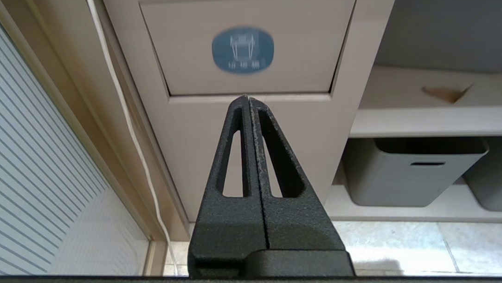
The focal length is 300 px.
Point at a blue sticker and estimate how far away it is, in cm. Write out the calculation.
Location: (241, 44)
Endpoints: (212, 50), (273, 50)
Size in the image = 273 - 212 = 61 px
Physical size: about 9.8 cm
Depth = focal length * physical size / size in the image = 300 * 9.8 / 61 = 48.2 cm
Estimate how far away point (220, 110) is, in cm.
58.0
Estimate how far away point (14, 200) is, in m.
0.37
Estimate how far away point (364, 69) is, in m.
0.49
